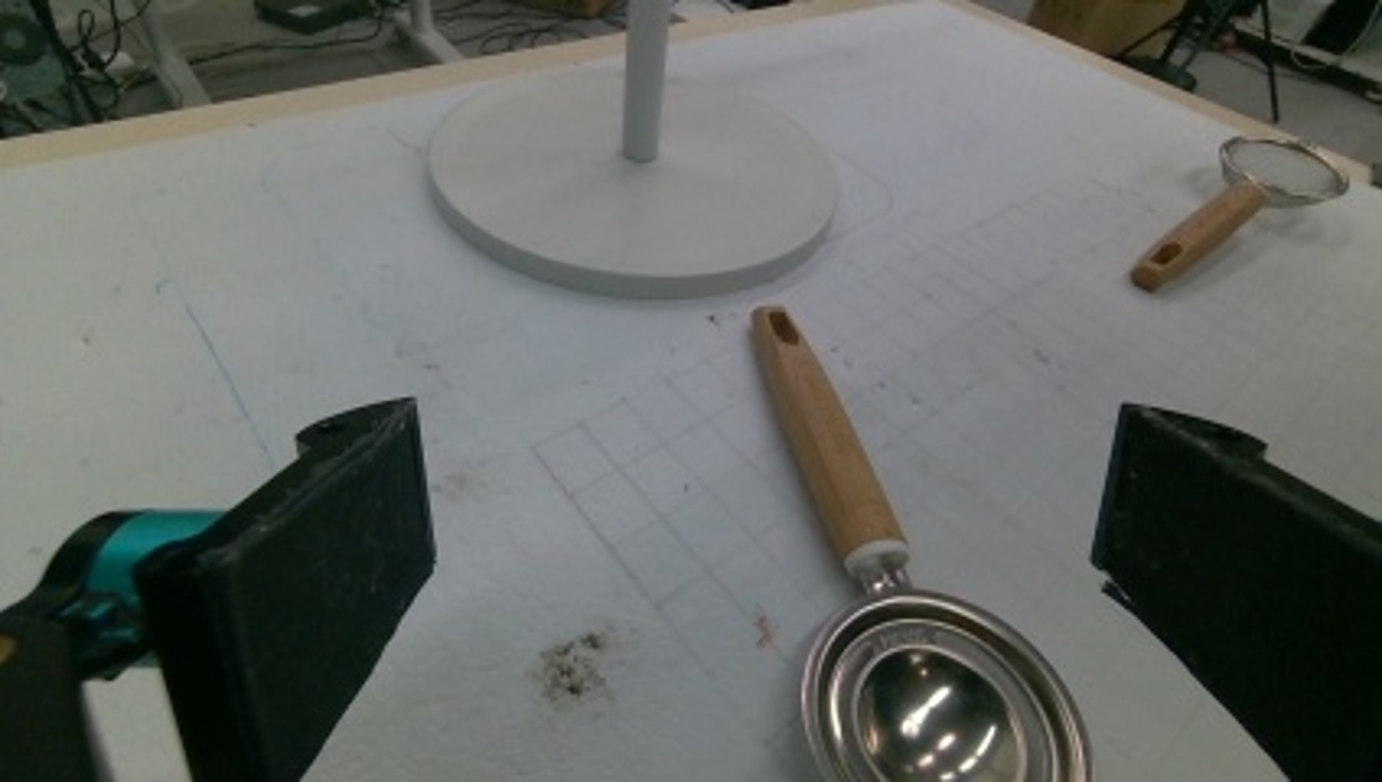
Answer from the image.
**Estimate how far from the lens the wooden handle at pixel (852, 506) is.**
8.6 inches

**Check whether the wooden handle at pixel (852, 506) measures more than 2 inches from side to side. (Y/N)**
N

